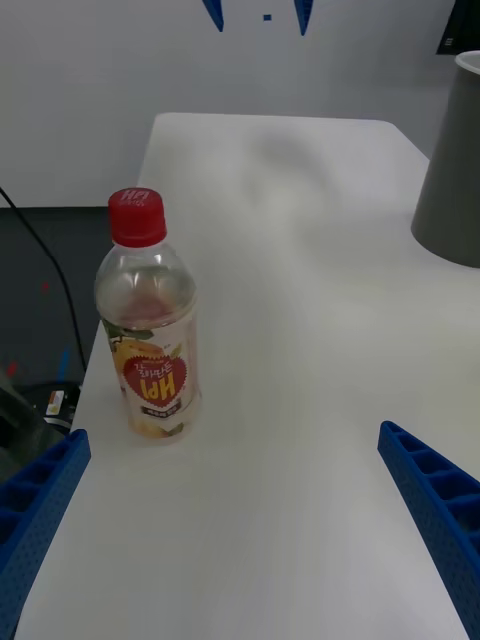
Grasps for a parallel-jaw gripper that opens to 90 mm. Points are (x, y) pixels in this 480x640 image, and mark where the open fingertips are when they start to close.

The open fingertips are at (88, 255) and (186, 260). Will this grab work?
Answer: Yes

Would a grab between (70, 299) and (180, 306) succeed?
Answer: No

